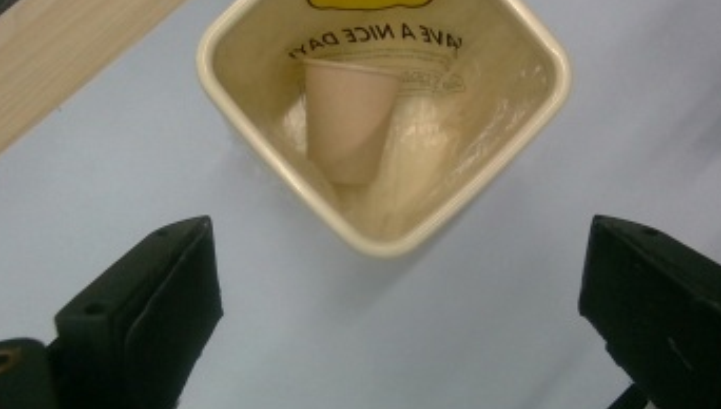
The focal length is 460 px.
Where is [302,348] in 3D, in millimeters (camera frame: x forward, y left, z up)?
(375, 48, -119)

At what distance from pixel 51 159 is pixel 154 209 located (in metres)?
0.091

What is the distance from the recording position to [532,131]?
0.243m

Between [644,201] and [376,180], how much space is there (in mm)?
237

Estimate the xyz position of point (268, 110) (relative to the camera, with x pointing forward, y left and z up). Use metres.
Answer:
(0.355, 0.071, 0.073)

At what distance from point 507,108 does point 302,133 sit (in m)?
0.165

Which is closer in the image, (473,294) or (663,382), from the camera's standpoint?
(663,382)

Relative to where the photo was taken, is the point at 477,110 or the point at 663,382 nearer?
the point at 663,382

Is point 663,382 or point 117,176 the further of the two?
point 117,176

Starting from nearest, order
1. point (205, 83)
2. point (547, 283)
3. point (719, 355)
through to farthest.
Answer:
point (719, 355) → point (205, 83) → point (547, 283)

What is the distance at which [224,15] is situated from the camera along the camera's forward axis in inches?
9.15

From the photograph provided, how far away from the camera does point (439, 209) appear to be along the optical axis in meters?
0.239

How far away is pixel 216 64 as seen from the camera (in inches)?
9.38

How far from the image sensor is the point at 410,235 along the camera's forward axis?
23.5 centimetres

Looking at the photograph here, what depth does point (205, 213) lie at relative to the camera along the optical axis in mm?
371

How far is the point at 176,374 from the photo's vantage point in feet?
0.251

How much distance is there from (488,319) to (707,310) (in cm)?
33.8

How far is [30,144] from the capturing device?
0.360 meters

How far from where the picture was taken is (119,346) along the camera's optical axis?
0.062 metres

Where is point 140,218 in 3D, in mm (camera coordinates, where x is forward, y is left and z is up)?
(367, 178, -11)

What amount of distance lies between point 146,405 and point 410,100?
1.099 ft

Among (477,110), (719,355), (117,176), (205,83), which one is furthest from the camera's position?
(117,176)

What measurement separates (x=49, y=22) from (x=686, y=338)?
482 millimetres
